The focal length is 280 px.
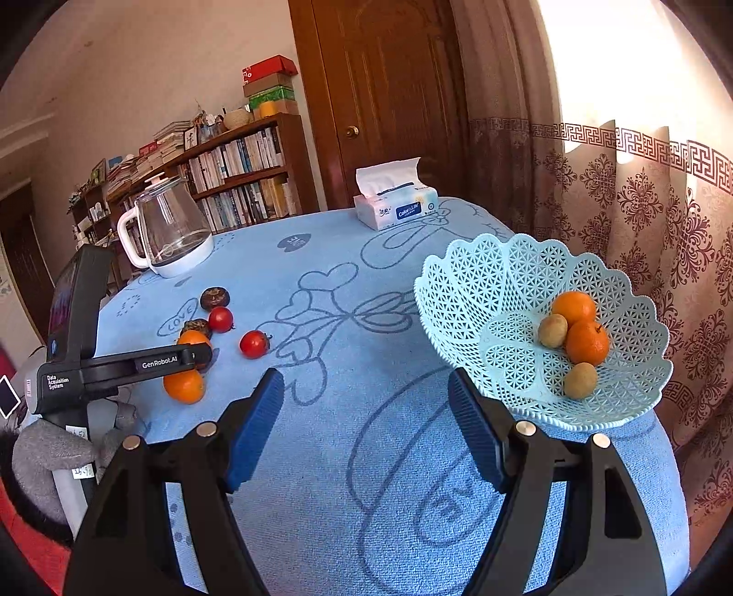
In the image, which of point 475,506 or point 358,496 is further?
point 358,496

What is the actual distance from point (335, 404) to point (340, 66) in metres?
1.514

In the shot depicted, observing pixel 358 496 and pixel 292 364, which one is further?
pixel 292 364

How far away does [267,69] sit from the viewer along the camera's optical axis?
3.135 feet

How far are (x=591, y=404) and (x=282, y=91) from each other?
1507 mm

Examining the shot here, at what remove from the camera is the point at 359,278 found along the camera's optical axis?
0.337m

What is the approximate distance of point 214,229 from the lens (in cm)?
148.5

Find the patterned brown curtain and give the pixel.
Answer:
[642, 206]

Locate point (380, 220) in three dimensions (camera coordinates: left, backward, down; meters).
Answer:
(-0.027, -0.444, -0.129)

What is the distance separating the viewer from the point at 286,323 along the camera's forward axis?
0.289 metres

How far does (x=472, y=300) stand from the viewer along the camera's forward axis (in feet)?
0.793

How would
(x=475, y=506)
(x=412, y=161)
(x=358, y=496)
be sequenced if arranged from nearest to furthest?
(x=475, y=506)
(x=358, y=496)
(x=412, y=161)

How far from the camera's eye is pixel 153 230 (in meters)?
0.437

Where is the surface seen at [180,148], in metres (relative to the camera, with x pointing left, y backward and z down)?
(1.028, -1.162, -0.853)

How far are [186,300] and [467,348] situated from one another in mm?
387

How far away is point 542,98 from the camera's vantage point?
62.3 centimetres

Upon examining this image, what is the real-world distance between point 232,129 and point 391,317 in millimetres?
1371

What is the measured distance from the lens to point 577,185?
0.538 m
